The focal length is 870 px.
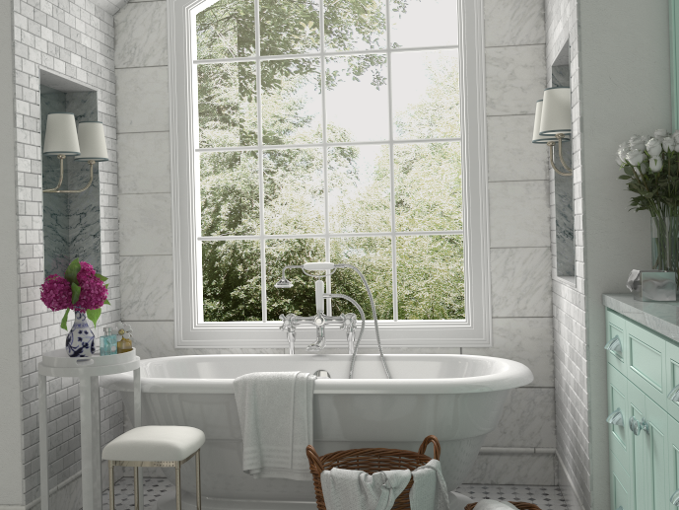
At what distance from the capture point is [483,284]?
4882mm

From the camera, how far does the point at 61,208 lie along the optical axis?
4810 millimetres

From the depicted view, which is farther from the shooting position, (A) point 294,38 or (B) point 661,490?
(A) point 294,38

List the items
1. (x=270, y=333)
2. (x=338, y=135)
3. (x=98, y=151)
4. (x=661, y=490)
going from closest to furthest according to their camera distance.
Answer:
(x=661, y=490) → (x=98, y=151) → (x=270, y=333) → (x=338, y=135)

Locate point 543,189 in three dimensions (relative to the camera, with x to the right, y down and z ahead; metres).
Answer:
(1.12, -0.36, 4.83)

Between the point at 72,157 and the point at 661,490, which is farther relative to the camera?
the point at 72,157

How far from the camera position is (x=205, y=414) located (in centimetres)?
404

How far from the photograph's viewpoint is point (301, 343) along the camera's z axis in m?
5.02

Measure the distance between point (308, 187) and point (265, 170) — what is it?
0.56 m

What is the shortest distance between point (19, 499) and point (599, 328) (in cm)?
269

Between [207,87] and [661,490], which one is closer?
[661,490]

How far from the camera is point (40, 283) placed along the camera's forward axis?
4.16 metres

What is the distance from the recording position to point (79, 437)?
4.56 metres

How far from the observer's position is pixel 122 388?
4060mm

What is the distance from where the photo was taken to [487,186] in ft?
15.9

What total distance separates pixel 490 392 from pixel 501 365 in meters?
0.41

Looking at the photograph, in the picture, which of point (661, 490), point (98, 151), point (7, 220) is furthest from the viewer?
point (98, 151)

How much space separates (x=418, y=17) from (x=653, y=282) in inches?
288

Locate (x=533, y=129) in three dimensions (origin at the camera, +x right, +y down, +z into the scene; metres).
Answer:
(1.07, -0.69, 4.82)

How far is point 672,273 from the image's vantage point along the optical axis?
3.19 meters

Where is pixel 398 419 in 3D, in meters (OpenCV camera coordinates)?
(0.26, 0.73, 3.93)

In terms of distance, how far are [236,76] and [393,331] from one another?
605 cm

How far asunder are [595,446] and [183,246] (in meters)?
2.58
